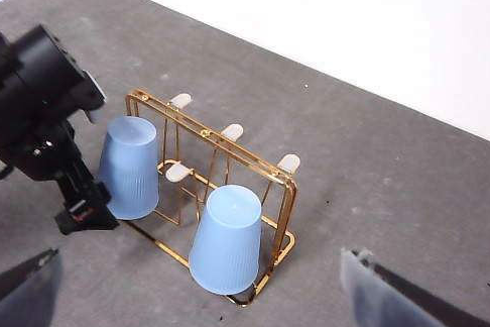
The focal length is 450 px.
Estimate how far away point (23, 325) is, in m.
0.105
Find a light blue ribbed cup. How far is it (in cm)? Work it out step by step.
Location: (225, 252)
Opposite edges: (195, 237), (259, 241)
Size in the image = sqrt((259 - 195)**2 + (241 - 237)**2) = 64 px
Actual size ~ 6.8 cm
Distance from the camera = focal length * actual size / size in the image = 450 * 6.8 / 64 = 47.8 cm
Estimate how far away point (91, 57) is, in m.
0.838
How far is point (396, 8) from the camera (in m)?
0.717
